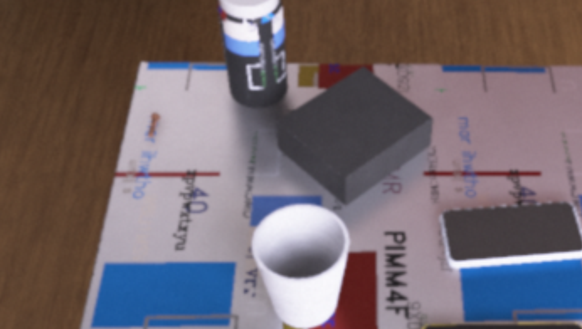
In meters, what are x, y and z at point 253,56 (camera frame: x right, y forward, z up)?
(-0.040, 1.018, 0.117)

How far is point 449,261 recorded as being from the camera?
0.924 meters

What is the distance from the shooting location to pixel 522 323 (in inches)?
34.30

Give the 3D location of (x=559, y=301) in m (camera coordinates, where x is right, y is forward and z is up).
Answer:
(0.262, 0.892, -0.136)

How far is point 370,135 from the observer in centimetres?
98.9

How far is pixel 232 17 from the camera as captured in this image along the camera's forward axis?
989 millimetres

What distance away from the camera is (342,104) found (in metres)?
1.020

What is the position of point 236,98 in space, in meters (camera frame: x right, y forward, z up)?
(-0.061, 1.081, 0.076)

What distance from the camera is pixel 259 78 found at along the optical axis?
104.3 centimetres

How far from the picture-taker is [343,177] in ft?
3.126

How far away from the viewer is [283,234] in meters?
0.883

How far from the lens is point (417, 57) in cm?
212.0

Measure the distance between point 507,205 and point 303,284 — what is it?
268mm
